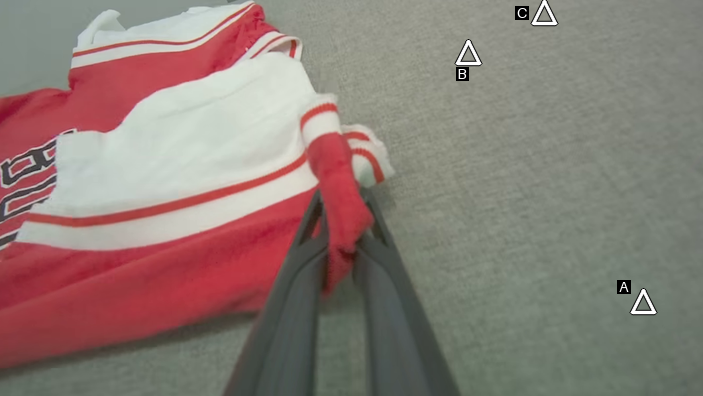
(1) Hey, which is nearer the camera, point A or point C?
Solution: point A
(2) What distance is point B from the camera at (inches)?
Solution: ~6.3 inches
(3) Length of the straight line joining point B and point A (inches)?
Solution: ~5.0 inches
